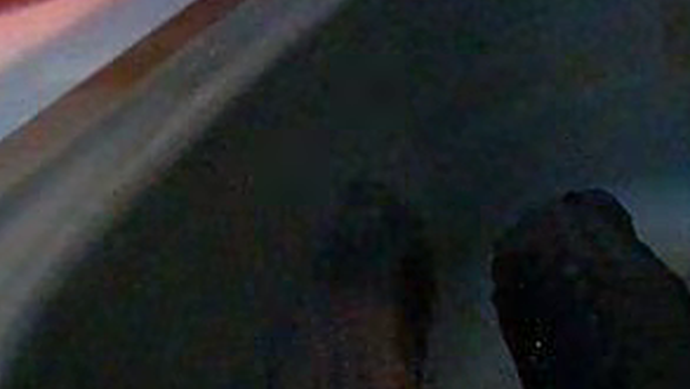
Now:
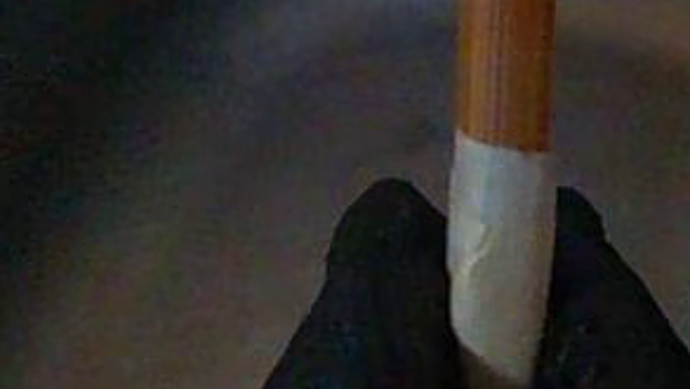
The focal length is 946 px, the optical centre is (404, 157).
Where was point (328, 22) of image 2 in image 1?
hidden
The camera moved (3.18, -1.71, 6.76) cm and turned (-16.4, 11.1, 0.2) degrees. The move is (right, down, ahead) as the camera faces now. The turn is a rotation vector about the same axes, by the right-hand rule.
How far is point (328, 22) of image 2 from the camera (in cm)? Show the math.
In image 1: hidden, so can't triangulate
Depth ≈ 29.6 cm
